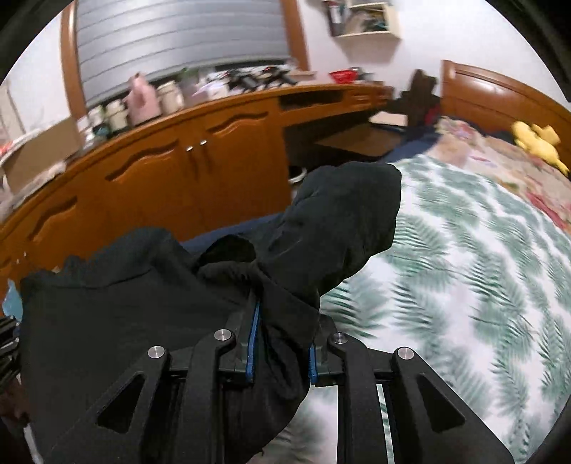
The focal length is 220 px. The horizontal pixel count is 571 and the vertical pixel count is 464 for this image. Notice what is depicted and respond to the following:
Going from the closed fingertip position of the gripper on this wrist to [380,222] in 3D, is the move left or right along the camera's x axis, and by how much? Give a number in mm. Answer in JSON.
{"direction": "right", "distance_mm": 59}

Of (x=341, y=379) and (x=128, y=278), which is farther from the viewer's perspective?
(x=128, y=278)

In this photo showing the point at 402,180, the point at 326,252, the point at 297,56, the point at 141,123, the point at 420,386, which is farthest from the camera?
the point at 297,56

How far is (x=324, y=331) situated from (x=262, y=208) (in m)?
0.91

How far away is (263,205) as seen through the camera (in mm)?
966

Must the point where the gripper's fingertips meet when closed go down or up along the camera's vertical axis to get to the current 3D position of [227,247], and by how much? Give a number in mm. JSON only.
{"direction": "up", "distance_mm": 29}

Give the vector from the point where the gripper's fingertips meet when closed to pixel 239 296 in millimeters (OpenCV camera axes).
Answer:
(-26, 1, 7)

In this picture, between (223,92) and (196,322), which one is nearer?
(196,322)

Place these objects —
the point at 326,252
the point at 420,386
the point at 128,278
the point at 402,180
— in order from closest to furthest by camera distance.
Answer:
the point at 420,386
the point at 326,252
the point at 128,278
the point at 402,180

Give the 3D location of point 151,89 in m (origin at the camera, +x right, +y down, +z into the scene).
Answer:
(-0.526, -0.614, 0.643)

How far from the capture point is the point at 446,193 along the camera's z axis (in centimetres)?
41.4

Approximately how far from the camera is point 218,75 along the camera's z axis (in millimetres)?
967

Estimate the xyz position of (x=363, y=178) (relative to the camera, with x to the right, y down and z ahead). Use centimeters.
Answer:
(5.0, -3.4, 11.9)

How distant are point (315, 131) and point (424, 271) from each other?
3.447 feet

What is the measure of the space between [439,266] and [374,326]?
151 millimetres

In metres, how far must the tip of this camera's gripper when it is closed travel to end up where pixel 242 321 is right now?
0.05

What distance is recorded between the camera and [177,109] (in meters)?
0.76

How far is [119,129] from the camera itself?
1.990 ft

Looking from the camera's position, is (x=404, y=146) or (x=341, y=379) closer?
(x=341, y=379)

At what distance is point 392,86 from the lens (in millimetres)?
1286

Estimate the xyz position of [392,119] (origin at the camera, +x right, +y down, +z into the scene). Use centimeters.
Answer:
(69.0, -72.0, 107.4)

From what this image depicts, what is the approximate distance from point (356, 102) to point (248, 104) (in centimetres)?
77.4

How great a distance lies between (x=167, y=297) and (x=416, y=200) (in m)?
0.48

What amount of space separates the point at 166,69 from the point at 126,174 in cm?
70.7

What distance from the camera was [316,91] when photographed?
0.90 metres

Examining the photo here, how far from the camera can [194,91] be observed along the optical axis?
776 millimetres

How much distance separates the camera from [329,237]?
0.339ft
